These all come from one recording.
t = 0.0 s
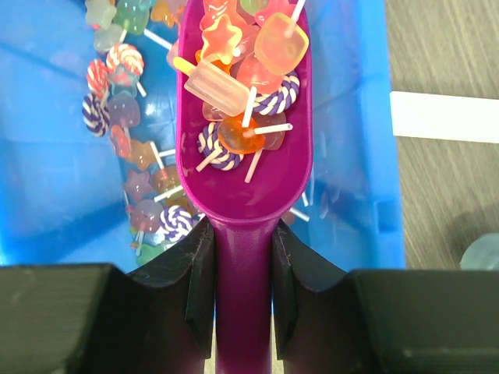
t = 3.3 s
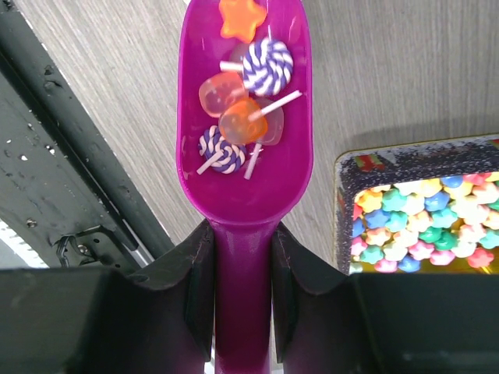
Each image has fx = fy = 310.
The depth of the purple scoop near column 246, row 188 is 13.4 centimetres.
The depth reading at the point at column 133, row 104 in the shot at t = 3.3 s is 24.7 centimetres.
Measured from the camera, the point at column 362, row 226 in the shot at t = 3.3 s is 29.9 centimetres away.
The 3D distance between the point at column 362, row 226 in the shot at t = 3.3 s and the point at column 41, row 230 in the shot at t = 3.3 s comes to 32.8 centimetres.
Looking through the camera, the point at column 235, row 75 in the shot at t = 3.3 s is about 13.0 centimetres away.
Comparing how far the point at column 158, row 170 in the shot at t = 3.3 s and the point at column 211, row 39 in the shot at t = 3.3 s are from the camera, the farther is the point at column 158, row 170 in the shot at t = 3.3 s.
